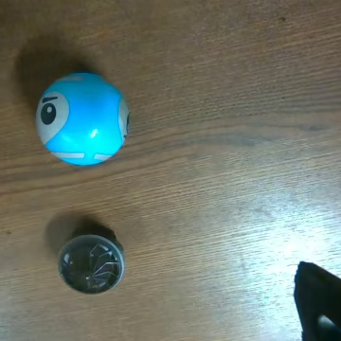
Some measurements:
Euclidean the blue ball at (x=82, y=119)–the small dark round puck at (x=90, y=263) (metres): 0.117
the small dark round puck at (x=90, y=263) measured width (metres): 0.050
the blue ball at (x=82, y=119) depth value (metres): 0.179
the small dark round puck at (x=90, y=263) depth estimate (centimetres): 23.8
